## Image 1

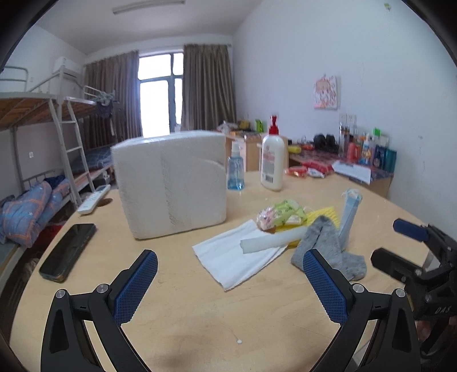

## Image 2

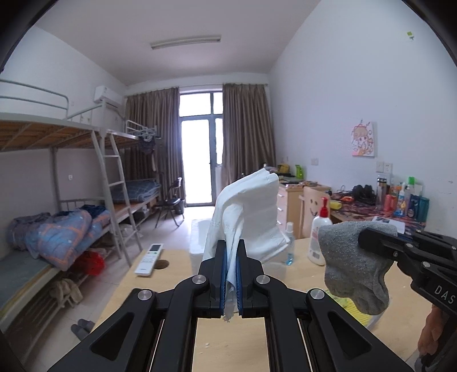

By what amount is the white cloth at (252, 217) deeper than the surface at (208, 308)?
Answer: 74 mm
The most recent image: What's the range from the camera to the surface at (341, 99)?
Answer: 1317 mm
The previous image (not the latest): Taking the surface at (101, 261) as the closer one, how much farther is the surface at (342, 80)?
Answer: 723 mm
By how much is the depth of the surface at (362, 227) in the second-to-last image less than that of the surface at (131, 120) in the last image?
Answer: 2973 mm
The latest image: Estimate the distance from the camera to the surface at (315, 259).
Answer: 460 mm
